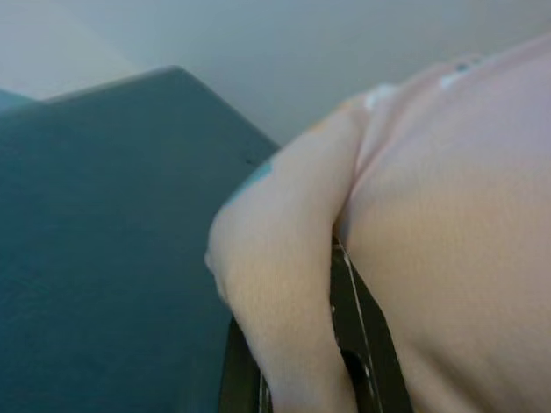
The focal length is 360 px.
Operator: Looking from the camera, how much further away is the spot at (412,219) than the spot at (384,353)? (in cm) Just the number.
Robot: 2.7
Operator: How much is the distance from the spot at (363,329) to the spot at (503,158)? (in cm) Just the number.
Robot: 6.0
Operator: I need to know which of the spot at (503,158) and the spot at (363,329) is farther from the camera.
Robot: spot at (503,158)
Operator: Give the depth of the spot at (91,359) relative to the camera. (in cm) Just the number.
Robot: 17.1
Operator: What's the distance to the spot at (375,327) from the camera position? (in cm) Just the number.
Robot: 6.7
